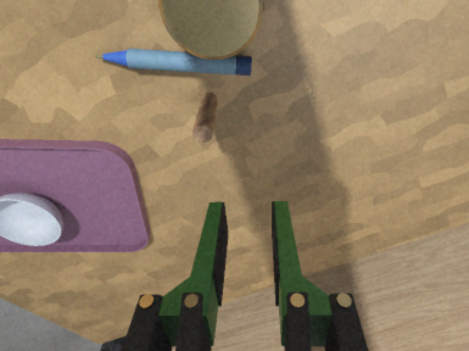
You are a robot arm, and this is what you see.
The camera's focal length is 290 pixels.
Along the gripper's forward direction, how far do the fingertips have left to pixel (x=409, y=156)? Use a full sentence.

Only counting the approach direction, pixel (x=409, y=156) is forward of the fingertip plane by 20.2 cm.

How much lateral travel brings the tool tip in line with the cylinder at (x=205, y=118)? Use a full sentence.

Lining my fingers up with the cylinder at (x=205, y=118) takes a sideways move of 4.3 cm left.

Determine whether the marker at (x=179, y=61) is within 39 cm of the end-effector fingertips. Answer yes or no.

yes

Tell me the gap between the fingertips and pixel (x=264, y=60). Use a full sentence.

The distance from the fingertips to pixel (x=264, y=60) is 19.4 cm.

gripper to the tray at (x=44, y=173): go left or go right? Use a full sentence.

From the hand's current position, the tray at (x=44, y=173) is to the left.

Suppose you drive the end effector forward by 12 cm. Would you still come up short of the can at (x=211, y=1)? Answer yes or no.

yes

